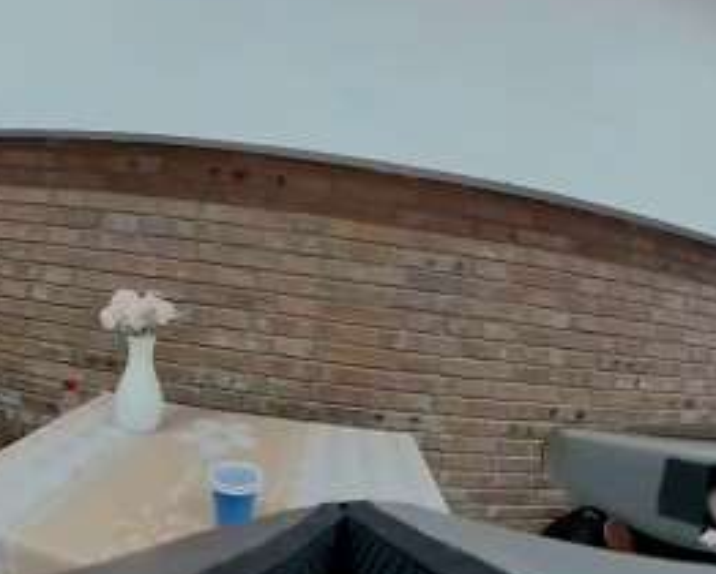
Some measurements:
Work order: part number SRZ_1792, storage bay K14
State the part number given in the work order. SRZ_1792
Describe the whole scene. A table with a patterned cloth stands in front of a brick wall, with a vase of flowers and a cup on it. Parts of the gripper show along the bottom edge, and a grey object sits at the right. Above the wall is a plain, pale area.
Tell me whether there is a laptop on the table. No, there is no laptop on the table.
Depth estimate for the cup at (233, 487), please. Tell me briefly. That's 19.7 inches.
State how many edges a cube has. A cube has twelve edges.
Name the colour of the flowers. White
